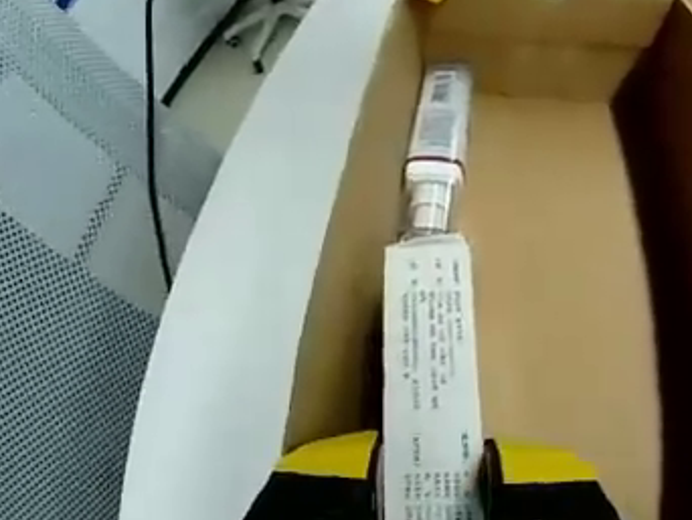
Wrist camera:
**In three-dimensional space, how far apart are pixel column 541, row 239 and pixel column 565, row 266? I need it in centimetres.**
1.8 centimetres

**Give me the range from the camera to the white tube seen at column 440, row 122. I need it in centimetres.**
20.6 centimetres

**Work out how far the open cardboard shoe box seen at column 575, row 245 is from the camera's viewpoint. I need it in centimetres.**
18.5 centimetres

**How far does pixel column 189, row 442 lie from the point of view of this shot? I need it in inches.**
7.5 inches

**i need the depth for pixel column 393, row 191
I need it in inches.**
7.3 inches

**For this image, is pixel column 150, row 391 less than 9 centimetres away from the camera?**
no

